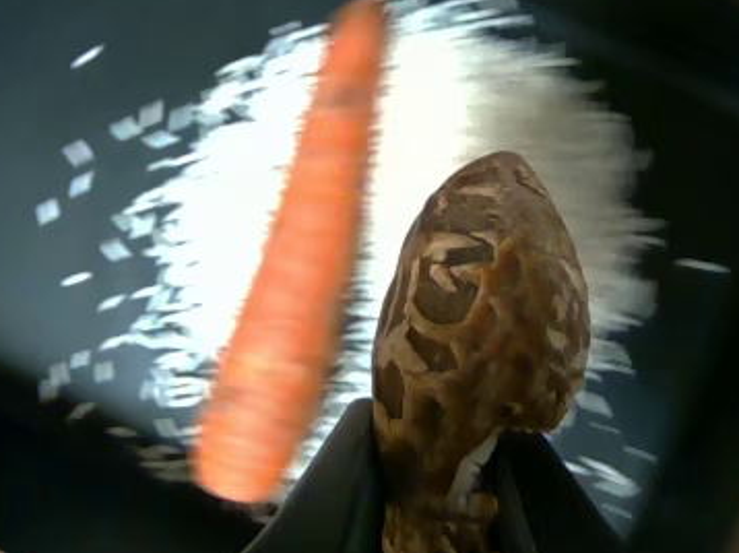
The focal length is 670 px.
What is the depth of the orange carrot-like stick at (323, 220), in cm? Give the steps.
Physical size ≈ 12.5 cm
Opposite edges: (231, 498), (385, 36)
Apparent size = √((385 − 231)² + (498 − 36)²) = 487 px
Depth = focal length × physical size / apparent size = 670 × 12.5 / 487 = 17.2 cm
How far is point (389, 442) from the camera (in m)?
0.079
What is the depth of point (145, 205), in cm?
19.2
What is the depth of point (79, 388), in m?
0.192
